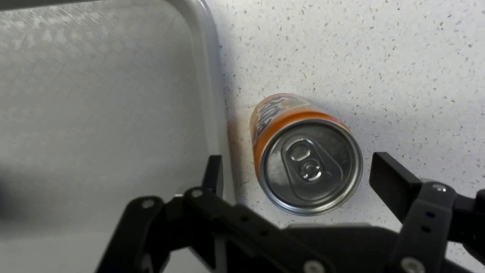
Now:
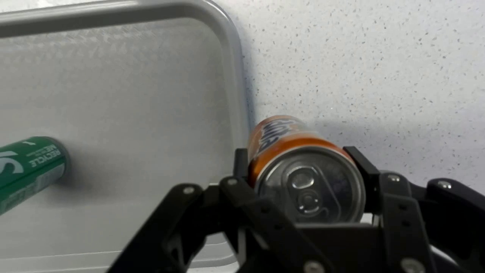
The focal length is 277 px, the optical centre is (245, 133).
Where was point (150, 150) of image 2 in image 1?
[104, 168]
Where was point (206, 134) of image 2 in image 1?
[175, 146]
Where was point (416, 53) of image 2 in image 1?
[436, 41]
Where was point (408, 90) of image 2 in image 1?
[426, 87]
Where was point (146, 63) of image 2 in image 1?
[93, 55]
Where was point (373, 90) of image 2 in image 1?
[383, 88]
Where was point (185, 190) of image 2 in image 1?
on the gripper
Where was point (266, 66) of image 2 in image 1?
[249, 59]
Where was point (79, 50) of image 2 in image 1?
[2, 39]
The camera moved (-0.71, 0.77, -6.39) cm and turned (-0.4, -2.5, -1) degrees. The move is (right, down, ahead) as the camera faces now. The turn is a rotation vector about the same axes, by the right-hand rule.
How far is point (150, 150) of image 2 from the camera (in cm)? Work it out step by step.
In image 1: (104, 168)
Lens distortion: small
Corrected for the turn = (104, 168) rotated by (0.4, 2.5, 1) degrees = (118, 163)
Disparity in x = 118 - 150 = -32 px
Pixels from centre = 118 - 245 = -127 px
Depth = (focal length × move right - pixels from centre × move ahead) / disparity = (277 × (-0.71) - (-127) × (-6.39)) / (-32) = (-196.67 - 811.53) / (-32) = -1008.2 / (-32) = 31.5 cm
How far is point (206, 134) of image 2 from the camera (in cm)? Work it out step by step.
In image 1: (175, 146)
Lens distortion: small
Corrected for the turn = (175, 146) rotated by (0.4, 2.5, 1) degrees = (188, 143)
Disparity in x = 188 - 206 = -18 px
Pixels from centre = 188 - 245 = -57 px
Depth = (focal length × move right - pixels from centre × move ahead) / disparity = (277 × (-0.71) - (-57) × (-6.39)) / (-18) = (-196.67 - 364.23) / (-18) = -560.9 / (-18) = 31.2 cm
